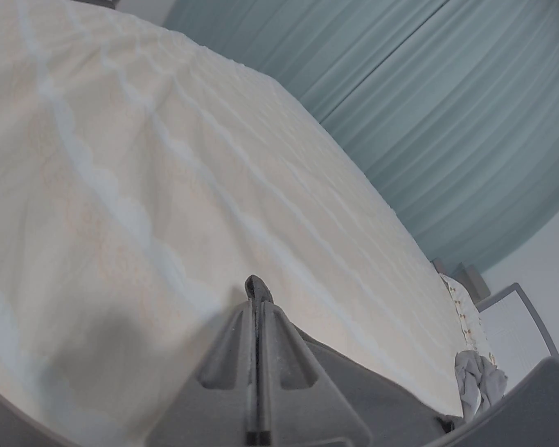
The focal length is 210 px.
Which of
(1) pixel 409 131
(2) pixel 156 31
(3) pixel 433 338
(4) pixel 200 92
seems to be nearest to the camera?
(4) pixel 200 92

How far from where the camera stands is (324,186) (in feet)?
1.174

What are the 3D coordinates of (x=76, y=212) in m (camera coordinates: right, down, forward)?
(-0.092, -0.002, 0.071)

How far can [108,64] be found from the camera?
12.8cm

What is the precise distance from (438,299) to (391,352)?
638mm

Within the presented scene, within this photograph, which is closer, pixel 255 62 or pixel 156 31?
pixel 156 31

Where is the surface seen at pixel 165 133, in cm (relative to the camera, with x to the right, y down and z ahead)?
(-9.1, -7.0, 14.4)

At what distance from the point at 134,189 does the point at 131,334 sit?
77 millimetres

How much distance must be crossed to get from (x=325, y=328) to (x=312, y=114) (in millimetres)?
1310

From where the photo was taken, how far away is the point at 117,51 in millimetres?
147

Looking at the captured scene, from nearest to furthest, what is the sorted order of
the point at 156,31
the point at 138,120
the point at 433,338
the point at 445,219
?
the point at 138,120 < the point at 156,31 < the point at 433,338 < the point at 445,219

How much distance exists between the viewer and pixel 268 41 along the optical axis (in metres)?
1.064

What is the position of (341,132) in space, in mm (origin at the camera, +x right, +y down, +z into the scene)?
(394, -550, 1215)

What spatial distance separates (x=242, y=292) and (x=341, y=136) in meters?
1.309

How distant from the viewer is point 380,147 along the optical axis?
1.187 meters

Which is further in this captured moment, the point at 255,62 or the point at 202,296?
the point at 255,62

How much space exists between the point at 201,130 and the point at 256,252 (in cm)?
13.1

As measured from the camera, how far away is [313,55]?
1.044m

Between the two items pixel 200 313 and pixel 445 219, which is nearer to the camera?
pixel 200 313

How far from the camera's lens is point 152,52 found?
0.676 ft

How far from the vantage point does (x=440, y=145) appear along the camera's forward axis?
1067 mm

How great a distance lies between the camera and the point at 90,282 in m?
0.066

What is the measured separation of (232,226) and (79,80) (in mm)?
169
